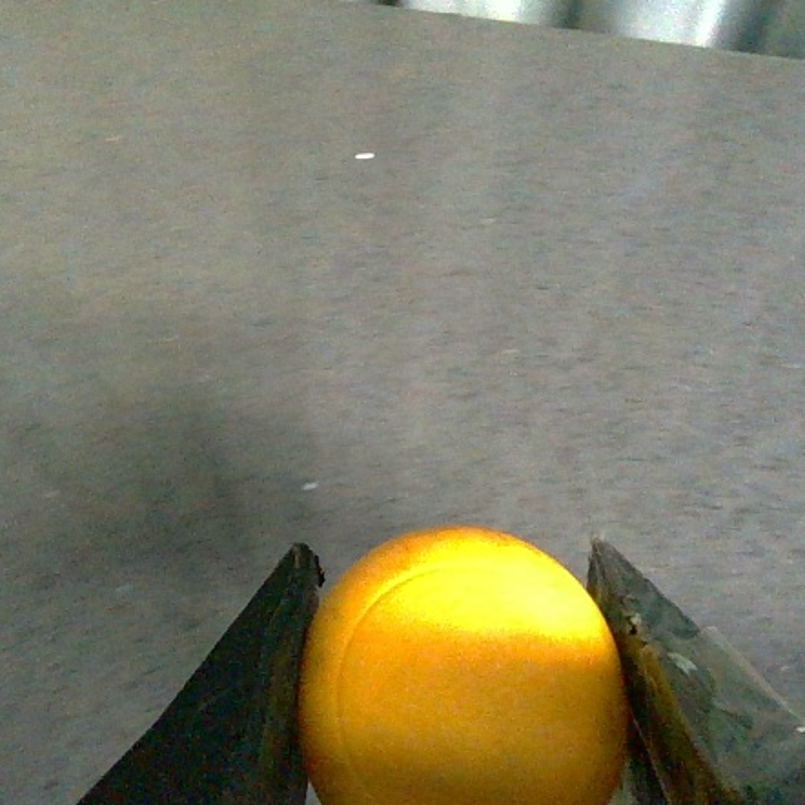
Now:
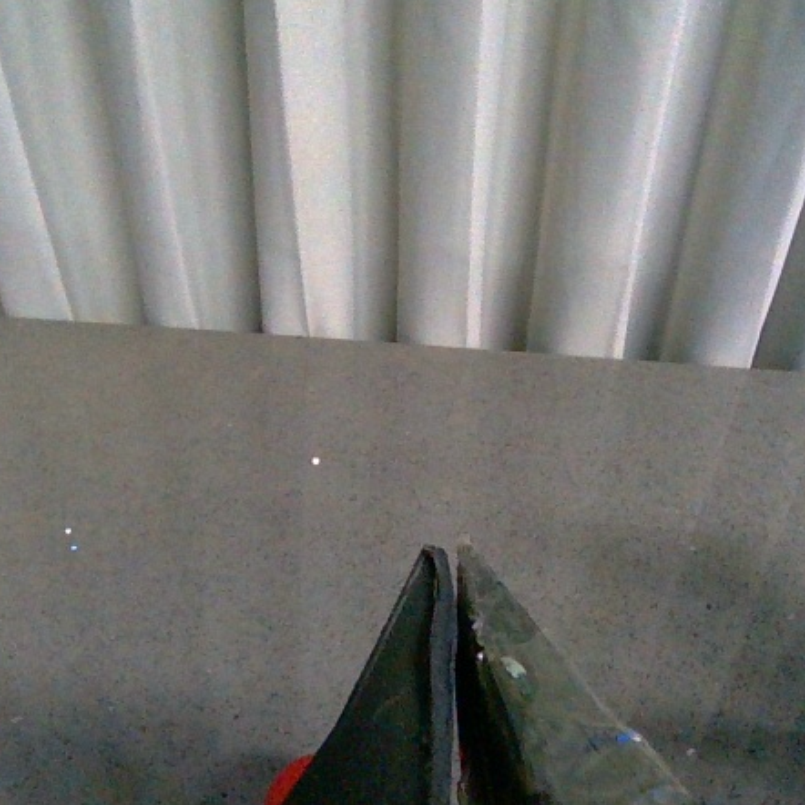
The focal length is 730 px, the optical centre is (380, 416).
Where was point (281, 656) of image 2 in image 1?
hidden
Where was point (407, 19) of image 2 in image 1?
out of view
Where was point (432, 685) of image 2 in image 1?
on the gripper
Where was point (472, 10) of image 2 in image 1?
out of view
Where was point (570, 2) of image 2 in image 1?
out of view
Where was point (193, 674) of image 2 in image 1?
hidden
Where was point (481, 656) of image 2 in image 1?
on the gripper
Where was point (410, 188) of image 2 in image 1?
out of view
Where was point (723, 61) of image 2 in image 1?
out of view
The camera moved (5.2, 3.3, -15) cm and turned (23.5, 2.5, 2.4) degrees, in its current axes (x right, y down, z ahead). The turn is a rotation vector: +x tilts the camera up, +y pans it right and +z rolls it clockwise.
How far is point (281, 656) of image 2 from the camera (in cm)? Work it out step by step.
Same point in image 1: hidden, so can't triangulate
Depth ≈ 38.8 cm
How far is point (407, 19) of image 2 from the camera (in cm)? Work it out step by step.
Same point in image 1: out of view, so can't triangulate
Depth ≈ 55.1 cm
